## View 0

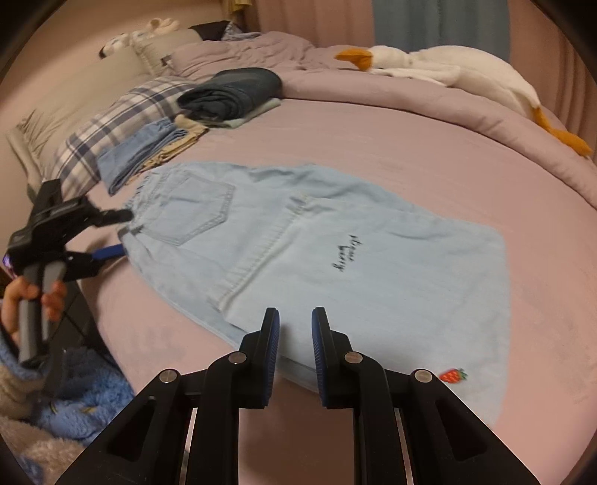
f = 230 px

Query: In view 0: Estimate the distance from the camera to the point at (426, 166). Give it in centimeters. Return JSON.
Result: {"estimate_cm": 28.0}
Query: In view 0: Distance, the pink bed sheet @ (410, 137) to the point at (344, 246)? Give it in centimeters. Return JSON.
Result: {"estimate_cm": 31.1}
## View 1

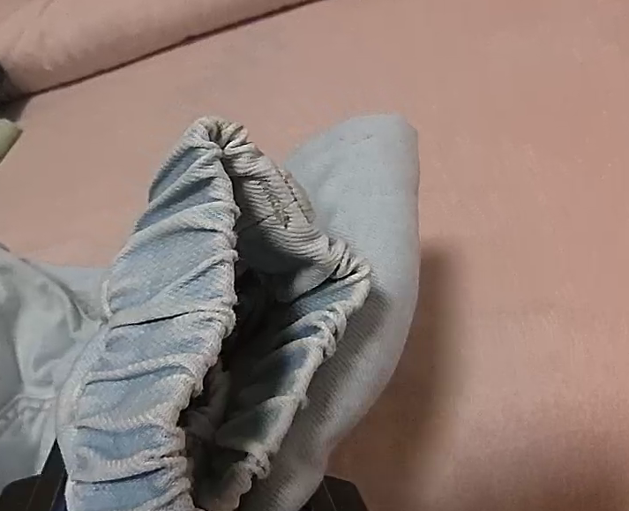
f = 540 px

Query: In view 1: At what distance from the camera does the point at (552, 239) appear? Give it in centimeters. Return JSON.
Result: {"estimate_cm": 18.9}
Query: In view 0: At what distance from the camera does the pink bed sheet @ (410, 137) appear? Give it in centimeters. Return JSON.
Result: {"estimate_cm": 34.5}
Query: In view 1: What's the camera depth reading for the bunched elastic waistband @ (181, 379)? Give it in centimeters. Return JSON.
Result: {"estimate_cm": 7.1}
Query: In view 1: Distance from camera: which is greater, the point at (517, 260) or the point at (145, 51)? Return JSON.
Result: {"estimate": "point at (145, 51)"}
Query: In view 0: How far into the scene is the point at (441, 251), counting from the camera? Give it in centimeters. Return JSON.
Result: {"estimate_cm": 16.8}
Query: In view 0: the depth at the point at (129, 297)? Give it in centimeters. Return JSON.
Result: {"estimate_cm": 19.1}
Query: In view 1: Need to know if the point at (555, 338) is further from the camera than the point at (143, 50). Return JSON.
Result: {"estimate": false}
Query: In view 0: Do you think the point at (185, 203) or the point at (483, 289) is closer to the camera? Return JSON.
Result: {"estimate": "point at (483, 289)"}
